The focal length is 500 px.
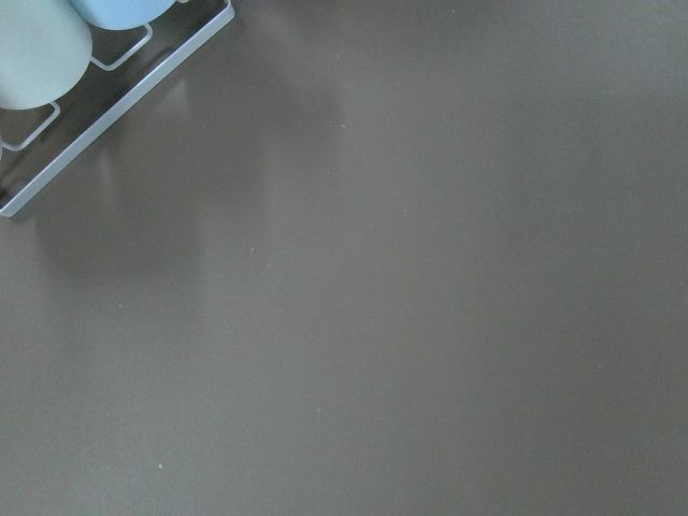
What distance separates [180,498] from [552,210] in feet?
1.094

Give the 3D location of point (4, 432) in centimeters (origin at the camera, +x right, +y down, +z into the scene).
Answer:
(-24.3, 12.3, 35.5)

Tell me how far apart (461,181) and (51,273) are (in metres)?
0.304

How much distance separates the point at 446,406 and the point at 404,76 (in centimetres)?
23.9

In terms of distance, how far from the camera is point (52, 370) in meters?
0.357

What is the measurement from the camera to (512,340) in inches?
13.93

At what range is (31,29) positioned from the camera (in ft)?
0.826

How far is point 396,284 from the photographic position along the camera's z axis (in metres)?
0.357

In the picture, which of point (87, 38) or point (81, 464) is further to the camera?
point (81, 464)

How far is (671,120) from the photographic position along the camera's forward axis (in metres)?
0.361

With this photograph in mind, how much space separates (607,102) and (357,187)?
0.192 m

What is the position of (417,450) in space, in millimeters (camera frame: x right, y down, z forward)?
(51, 133, 351)

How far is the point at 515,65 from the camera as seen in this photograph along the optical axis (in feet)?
1.196

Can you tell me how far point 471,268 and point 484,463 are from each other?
0.137 m

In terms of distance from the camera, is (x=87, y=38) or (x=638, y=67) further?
(x=638, y=67)

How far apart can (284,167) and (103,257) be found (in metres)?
0.146

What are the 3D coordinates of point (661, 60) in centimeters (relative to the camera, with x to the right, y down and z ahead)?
(23.2, -14.6, 36.3)

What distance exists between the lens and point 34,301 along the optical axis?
1.182ft

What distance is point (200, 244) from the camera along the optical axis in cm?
36.1

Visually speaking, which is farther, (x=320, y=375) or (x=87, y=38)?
(x=320, y=375)

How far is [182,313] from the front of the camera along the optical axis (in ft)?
1.176
